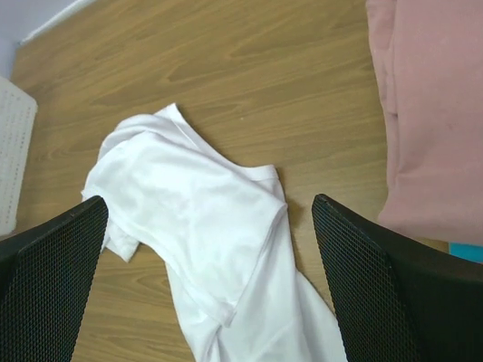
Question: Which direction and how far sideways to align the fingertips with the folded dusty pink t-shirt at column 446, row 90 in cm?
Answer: 15.0 centimetres to the right, roughly.

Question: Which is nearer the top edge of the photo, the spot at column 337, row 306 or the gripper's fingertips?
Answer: The gripper's fingertips are closer to the top edge than the spot at column 337, row 306.

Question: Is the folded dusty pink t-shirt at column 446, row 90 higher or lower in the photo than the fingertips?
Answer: The folded dusty pink t-shirt at column 446, row 90 is higher in the photo.

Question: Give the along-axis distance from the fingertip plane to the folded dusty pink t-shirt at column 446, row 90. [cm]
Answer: 9.4 centimetres from the fingertips.

